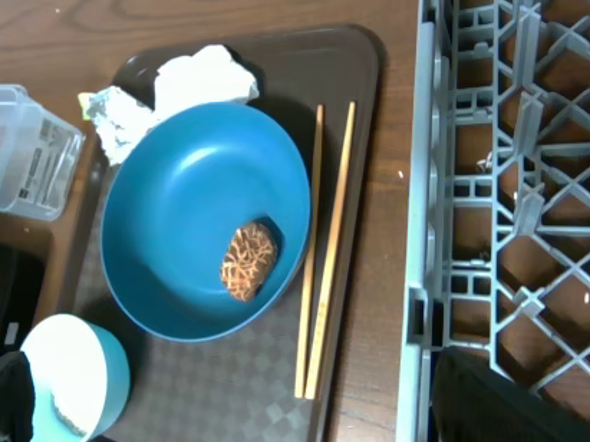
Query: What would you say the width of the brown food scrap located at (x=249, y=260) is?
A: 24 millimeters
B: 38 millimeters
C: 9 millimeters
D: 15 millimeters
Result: B
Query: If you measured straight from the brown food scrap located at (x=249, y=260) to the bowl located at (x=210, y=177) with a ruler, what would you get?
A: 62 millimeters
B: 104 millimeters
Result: B
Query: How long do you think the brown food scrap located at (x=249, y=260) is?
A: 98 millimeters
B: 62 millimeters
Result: B
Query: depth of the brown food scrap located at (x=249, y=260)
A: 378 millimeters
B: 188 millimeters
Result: A
